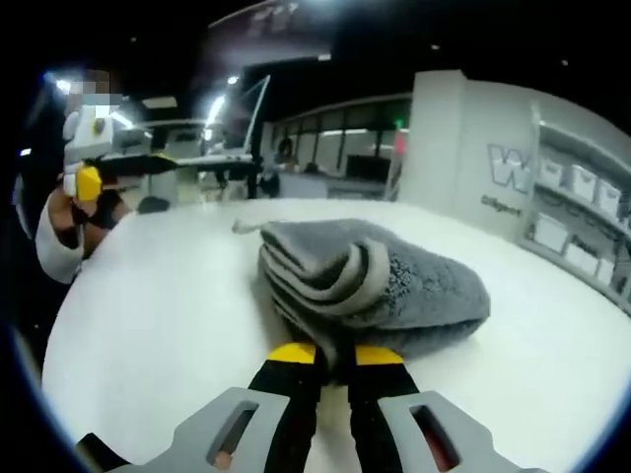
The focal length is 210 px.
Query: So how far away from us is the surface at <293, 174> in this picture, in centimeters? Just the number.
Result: 258.4
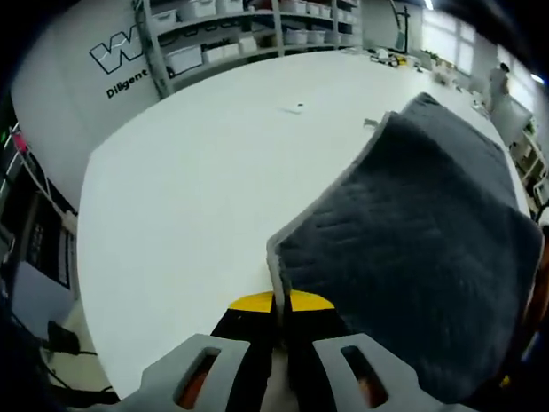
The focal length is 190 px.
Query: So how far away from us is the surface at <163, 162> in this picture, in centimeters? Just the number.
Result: 28.2
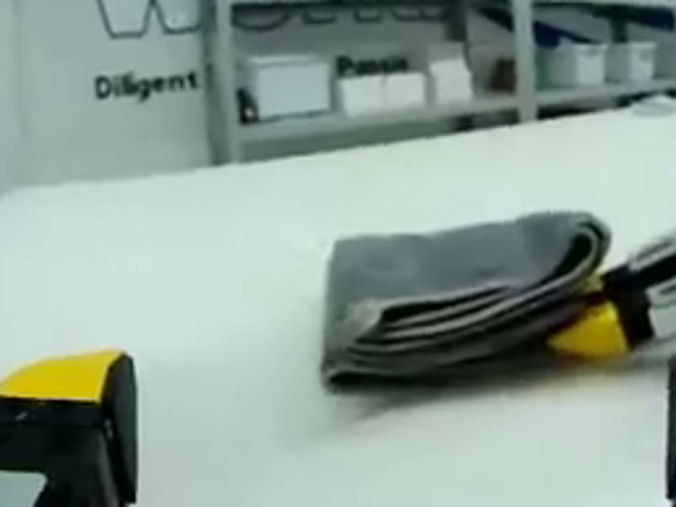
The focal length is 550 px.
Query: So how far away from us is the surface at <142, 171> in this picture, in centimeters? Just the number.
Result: 266.7
